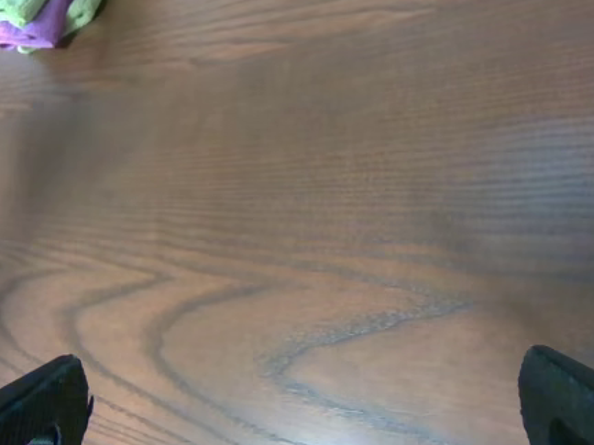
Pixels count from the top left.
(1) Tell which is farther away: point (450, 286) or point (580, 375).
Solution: point (450, 286)
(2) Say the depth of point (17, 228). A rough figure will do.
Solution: about 42 centimeters
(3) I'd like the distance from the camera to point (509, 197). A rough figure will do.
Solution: about 21 centimeters
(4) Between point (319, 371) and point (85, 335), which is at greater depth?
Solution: point (85, 335)
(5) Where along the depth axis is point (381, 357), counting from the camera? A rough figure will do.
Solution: about 21 centimeters
